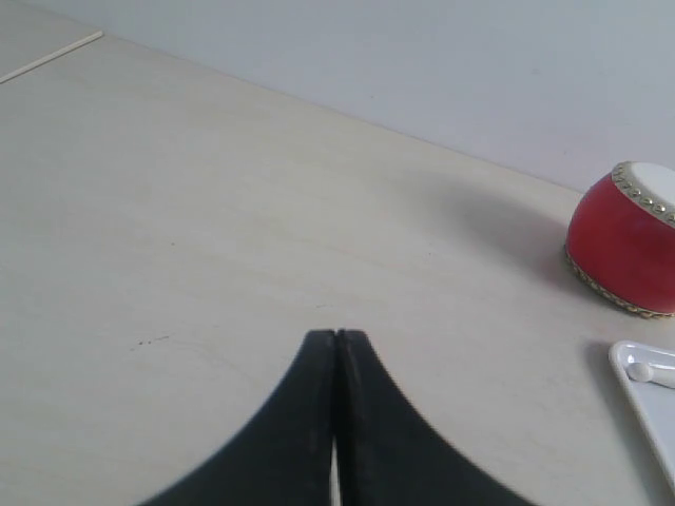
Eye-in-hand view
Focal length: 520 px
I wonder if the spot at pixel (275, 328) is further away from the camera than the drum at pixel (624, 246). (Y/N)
N
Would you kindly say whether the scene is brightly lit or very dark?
Fairly brightly lit
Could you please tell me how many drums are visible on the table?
One drum
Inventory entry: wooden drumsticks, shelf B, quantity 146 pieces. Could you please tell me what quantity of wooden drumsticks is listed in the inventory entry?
The inventory entry lists 146 pieces.
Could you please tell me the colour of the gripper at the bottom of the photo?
Black or very dark grey
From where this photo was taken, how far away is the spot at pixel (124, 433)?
26.9 cm
